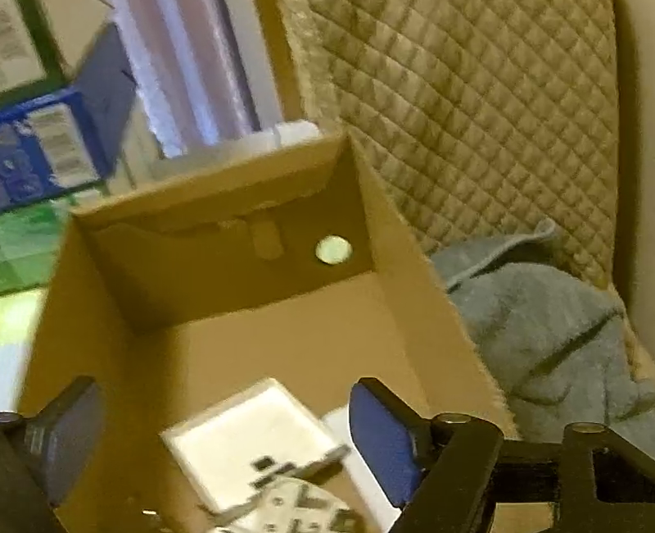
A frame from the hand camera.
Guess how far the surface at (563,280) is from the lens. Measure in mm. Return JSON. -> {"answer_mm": 720}
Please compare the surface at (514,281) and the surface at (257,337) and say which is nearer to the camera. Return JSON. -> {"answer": "surface at (257,337)"}
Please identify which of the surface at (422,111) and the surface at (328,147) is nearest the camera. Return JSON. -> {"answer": "surface at (328,147)"}
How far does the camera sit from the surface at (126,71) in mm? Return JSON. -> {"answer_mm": 633}
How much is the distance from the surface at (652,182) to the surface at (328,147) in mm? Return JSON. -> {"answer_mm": 622}
